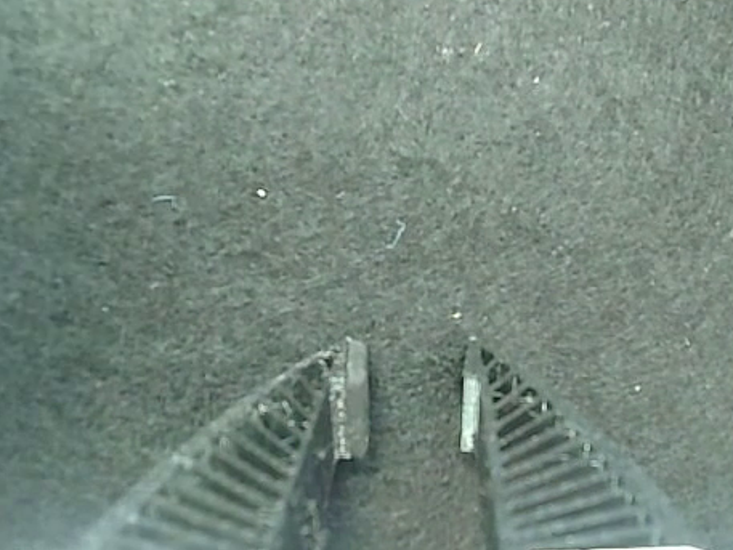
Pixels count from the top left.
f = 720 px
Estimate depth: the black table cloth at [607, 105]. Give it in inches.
Approx. 4.7 in
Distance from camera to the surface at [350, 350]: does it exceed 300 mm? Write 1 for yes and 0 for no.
0
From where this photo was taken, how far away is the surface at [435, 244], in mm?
Approx. 132 mm
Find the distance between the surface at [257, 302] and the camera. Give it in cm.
Approx. 13.1 cm
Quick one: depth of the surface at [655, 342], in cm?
Approx. 13.5 cm
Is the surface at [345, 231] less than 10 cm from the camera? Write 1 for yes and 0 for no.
0
